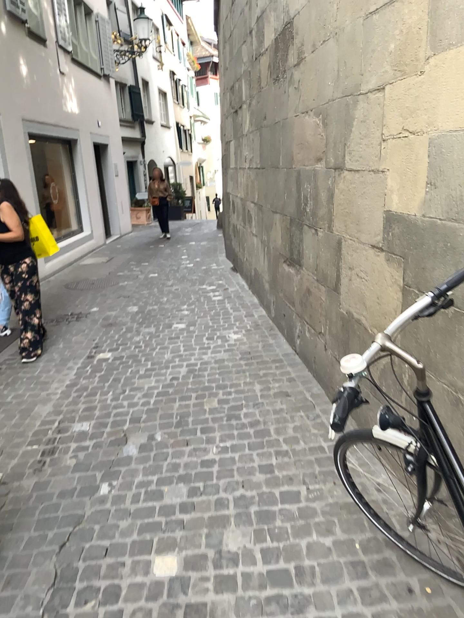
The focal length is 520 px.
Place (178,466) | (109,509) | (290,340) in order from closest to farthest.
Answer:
(109,509) → (178,466) → (290,340)

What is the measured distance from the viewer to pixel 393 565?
1870 millimetres

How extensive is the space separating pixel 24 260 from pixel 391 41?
130 inches

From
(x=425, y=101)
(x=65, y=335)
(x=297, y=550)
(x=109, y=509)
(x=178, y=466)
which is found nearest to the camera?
(x=425, y=101)

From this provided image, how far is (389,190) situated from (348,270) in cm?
64

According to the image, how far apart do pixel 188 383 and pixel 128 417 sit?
0.54 meters

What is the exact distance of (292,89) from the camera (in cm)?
352

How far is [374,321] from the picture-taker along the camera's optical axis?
2.44 m

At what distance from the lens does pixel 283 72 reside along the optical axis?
381cm

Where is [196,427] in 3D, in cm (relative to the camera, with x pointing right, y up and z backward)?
(-20, -72, -300)

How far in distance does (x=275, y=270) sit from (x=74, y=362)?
6.03ft

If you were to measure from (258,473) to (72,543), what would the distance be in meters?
0.89

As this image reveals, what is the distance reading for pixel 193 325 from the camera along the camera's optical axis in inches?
191

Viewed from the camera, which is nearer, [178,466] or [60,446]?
[178,466]

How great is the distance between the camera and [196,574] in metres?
1.94

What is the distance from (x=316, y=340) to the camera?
3.35 meters

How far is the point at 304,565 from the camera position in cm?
193

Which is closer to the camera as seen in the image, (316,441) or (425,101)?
(425,101)

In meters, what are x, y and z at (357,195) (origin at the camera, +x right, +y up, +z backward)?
(0.62, 0.53, -2.55)

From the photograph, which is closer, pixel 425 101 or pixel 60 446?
pixel 425 101

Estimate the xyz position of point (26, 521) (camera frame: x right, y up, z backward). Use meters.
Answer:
(-0.93, -1.00, -2.36)

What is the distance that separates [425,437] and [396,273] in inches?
37.9

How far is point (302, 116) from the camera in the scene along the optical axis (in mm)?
3314
